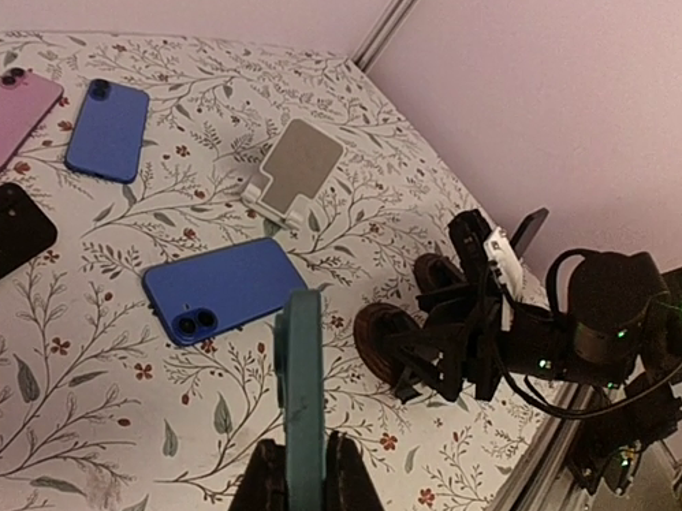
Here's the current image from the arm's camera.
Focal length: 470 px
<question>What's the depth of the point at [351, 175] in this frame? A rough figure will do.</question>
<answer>That's 61 centimetres.</answer>
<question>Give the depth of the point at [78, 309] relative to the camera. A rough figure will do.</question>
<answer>The camera is 30 centimetres from the point at [78, 309].</answer>
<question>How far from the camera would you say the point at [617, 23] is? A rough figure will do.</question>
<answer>Maybe 60 centimetres.</answer>
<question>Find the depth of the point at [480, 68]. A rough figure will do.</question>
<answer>Looks like 77 centimetres.</answer>
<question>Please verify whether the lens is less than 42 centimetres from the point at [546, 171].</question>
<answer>No.</answer>
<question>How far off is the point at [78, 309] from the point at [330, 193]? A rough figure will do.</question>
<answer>About 33 centimetres.</answer>
